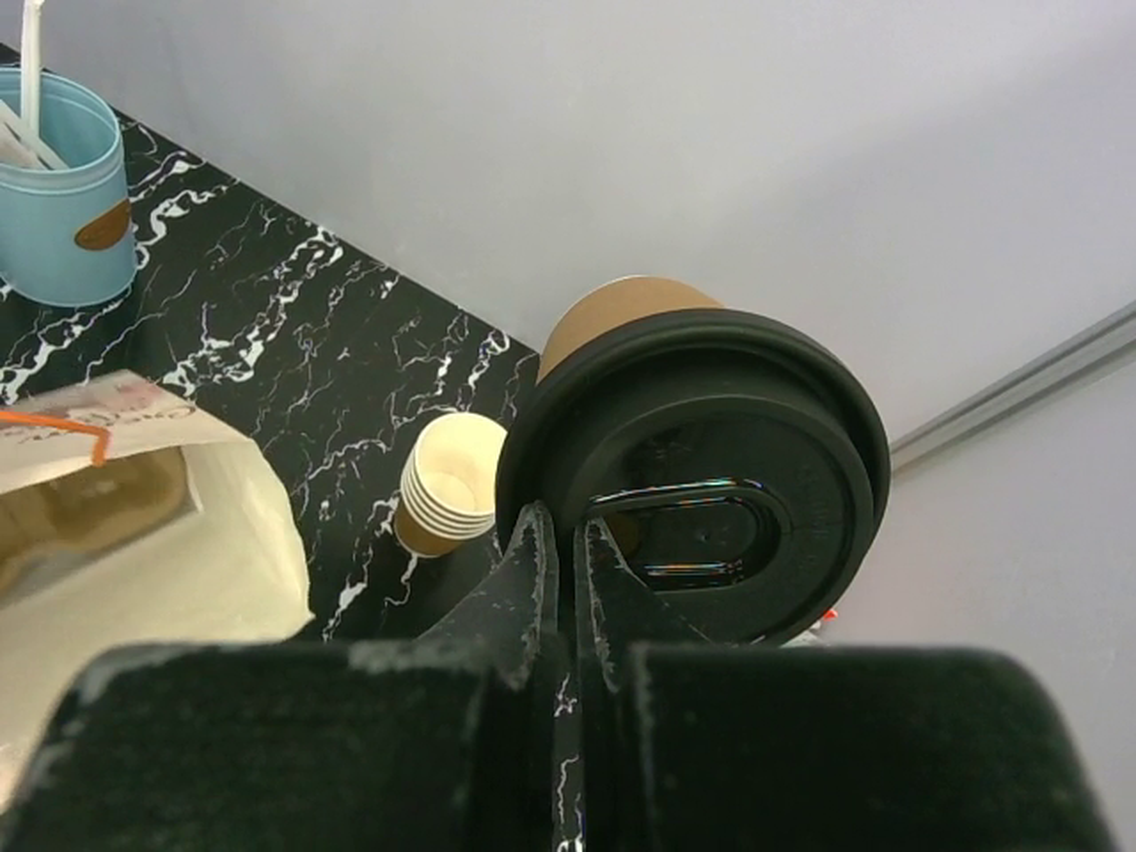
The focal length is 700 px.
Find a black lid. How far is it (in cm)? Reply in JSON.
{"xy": [723, 442], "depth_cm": 13.7}
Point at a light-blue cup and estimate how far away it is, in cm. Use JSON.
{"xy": [64, 220], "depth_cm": 52.8}
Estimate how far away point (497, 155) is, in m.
0.626
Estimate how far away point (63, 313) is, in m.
0.600
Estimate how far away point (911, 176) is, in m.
0.528
